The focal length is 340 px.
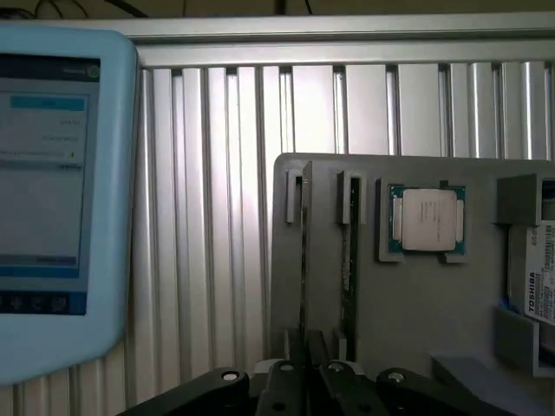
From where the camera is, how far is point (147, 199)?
9.82 inches

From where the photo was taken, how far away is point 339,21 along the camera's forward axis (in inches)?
9.94

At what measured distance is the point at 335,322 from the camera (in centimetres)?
24.3

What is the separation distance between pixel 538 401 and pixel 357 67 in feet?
0.917

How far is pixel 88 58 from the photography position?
0.217 metres

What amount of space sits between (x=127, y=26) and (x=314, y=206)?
0.623ft

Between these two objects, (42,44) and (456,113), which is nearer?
(42,44)

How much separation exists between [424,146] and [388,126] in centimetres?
3.1

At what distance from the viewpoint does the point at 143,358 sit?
9.75 inches

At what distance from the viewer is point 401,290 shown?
24.5 cm

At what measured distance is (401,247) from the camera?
0.769 feet

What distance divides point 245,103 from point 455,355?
0.240 meters

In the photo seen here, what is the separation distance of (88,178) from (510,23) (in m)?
0.322

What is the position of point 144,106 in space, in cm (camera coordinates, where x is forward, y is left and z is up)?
(25.0, 9.7, 7.8)

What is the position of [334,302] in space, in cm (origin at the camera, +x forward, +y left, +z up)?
(24.4, -4.1, -6.5)

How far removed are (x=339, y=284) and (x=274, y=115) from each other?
0.434 feet

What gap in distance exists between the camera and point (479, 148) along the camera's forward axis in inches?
10.02

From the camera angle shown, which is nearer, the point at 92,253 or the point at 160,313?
the point at 92,253

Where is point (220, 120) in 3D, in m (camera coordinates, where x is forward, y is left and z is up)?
(0.252, 0.041, 0.068)

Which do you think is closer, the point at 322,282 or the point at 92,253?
the point at 92,253

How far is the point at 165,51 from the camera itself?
25.2cm
